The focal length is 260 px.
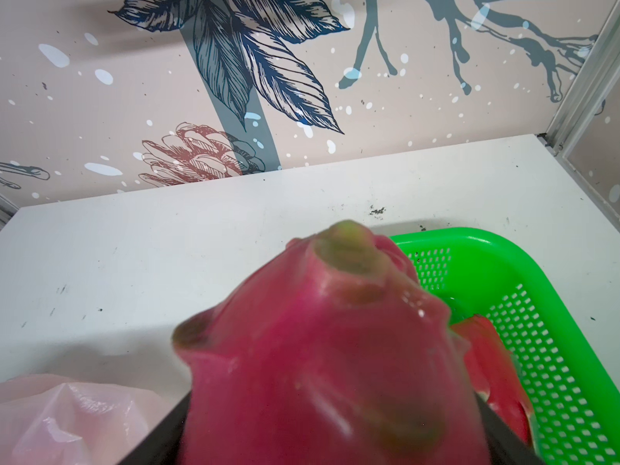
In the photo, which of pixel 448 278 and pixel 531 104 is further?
pixel 531 104

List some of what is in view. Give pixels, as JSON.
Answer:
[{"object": "magenta green-tipped dragon fruit", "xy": [324, 362]}]

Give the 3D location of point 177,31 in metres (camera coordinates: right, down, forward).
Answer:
(-0.196, -0.282, 0.404)

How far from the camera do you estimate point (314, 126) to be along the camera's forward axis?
1.661 feet

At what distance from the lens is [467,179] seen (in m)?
0.44

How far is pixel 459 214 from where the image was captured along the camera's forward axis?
40.6 cm

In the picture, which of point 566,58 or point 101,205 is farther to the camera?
point 101,205

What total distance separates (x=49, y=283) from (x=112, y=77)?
344mm

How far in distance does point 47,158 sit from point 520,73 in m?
0.91

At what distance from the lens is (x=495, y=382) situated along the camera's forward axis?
0.644 feet

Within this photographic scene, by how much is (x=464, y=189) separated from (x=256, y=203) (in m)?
0.38

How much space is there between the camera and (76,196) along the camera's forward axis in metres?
0.64

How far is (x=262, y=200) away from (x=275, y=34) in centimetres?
25.5

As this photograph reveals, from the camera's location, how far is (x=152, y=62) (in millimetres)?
436

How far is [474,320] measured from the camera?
0.24m

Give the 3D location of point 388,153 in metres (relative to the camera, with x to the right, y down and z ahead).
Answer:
(0.168, -0.157, 0.537)

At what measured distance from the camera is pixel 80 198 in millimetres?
617

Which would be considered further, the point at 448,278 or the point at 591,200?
the point at 591,200
